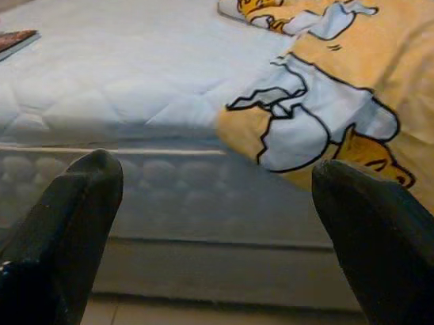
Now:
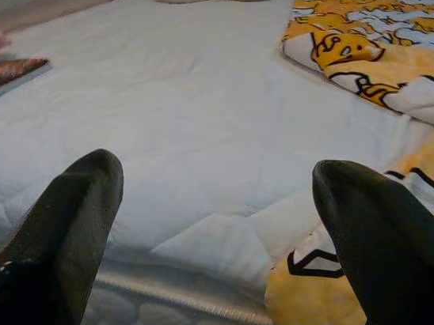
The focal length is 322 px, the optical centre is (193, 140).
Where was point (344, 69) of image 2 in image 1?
[259, 14]
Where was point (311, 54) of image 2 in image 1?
[237, 7]
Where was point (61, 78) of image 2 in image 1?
[52, 42]
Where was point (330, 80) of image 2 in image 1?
[251, 23]
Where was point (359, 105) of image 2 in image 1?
[268, 34]
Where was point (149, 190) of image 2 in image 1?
[139, 90]
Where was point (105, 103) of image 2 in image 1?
[94, 52]
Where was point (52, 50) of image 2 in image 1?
[33, 25]
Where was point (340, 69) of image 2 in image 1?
[256, 14]
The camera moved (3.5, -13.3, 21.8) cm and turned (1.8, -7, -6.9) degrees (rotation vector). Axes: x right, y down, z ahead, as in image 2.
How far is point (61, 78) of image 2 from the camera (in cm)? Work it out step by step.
Match in image 1: (52, 42)
Lens distortion: small
With the camera's turn undone = (52, 42) rotated by (-1.8, 7, 6.9) degrees = (109, 44)
Parallax in x = 109 - 61 = 48 px
Pixels from centre = 109 - 193 = -84 px
Depth = (focal length * move right - pixels from centre * move ahead) / parallax = (322 * 3.5 - (-84) * 21.8) / 48 = (1127 - (-1831.2)) / 48 = 2958.2 / 48 = 61.6 cm
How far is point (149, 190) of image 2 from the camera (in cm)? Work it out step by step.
Match in image 1: (139, 90)
Lens distortion: small
With the camera's turn undone = (139, 90) rotated by (-1.8, 7, 6.9) degrees = (185, 97)
Parallax in y = 97 - 190 = -93 px
Pixels from centre = 97 - 140 = -43 px
Depth = (focal length * move down - pixels from centre * move ahead) / parallax = (322 * (-13.3) - (-43) * 21.8) / (-93) = (-4282.6 - (-937.4)) / (-93) = -3345.2 / (-93) = 36.0 cm
